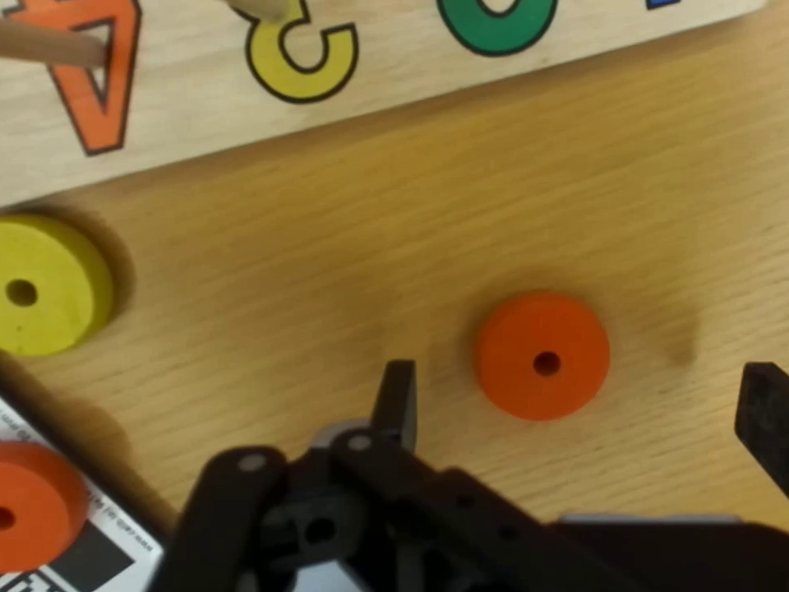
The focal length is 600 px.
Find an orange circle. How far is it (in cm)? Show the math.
Location: (512, 349)
Edge pixels: (472, 355), (609, 355)
Size in the image = 609 - 472 = 137 px
Physical size ≈ 3.7 cm
Depth = focal length × physical size / size in the image = 600 × 3.7 / 137 = 16.2 cm
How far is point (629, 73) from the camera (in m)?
0.15
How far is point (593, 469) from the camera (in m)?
0.19
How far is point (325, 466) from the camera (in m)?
0.11
